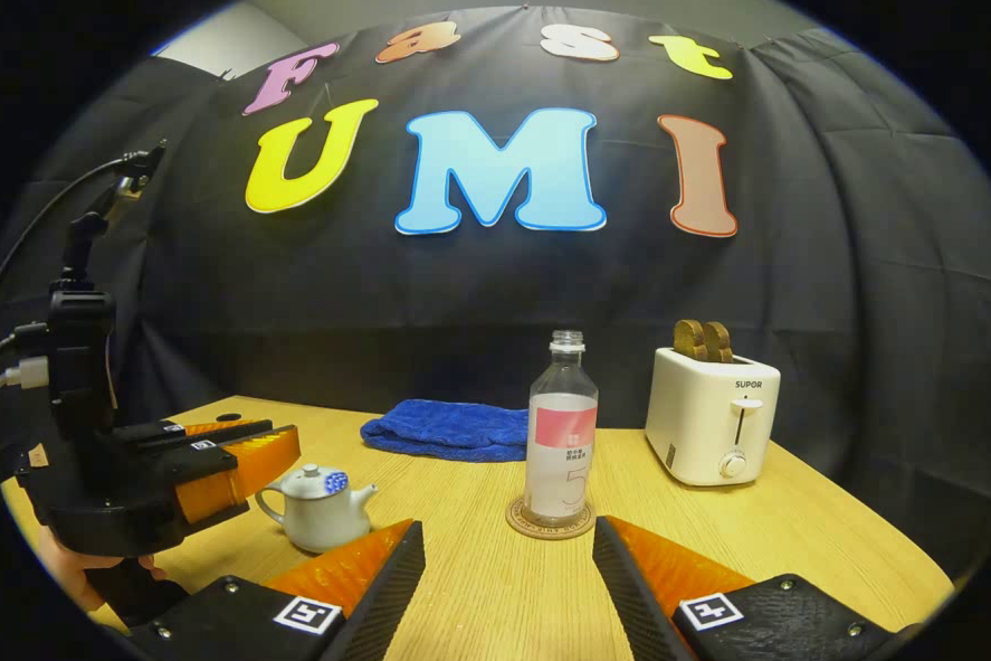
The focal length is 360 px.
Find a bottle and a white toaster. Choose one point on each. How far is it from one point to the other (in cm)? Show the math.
Bottle: at (565, 393), depth ~ 26.7 cm
White toaster: at (714, 398), depth ~ 32.3 cm
Difference in the image plane ~ 17.1 cm
Depth difference = 32.3 - 26.7 = 5.6 cm
Straight-line distance = sqrt(difference in the image plane**2 + depth difference**2) = sqrt(17.1**2 + 5.6**2) = 18.0 cm
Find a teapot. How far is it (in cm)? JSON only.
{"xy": [327, 521], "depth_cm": 22.4}
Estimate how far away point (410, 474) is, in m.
0.396
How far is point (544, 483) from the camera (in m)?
0.285
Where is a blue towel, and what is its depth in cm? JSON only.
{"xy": [461, 432], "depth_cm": 46.4}
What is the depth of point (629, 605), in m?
0.087
